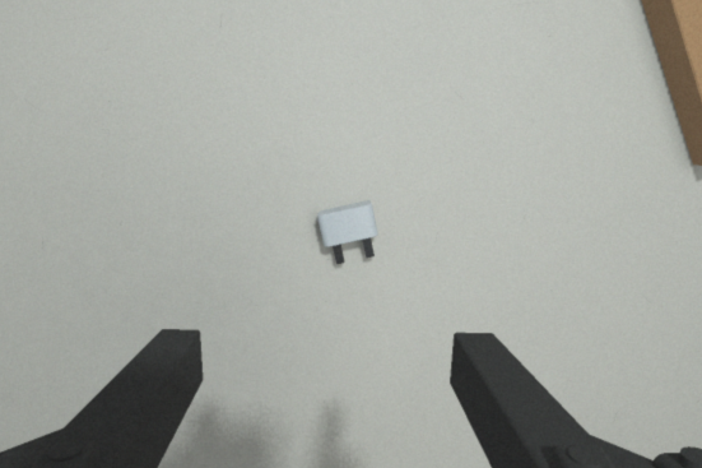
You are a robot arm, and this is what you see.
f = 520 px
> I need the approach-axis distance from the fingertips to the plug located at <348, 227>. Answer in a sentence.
Looking down the gripper's axis, the fingertips are behind the plug located at <348, 227> by 9.6 inches.
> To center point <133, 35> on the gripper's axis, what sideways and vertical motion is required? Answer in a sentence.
Getting the TCP in line with point <133, 35> takes 5.2 inches left and 4.6 inches up.
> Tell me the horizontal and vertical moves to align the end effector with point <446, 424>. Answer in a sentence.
The lateral and vertical move bringing the gripper in line with point <446, 424> is 3.9 inches right and 7.0 inches down.
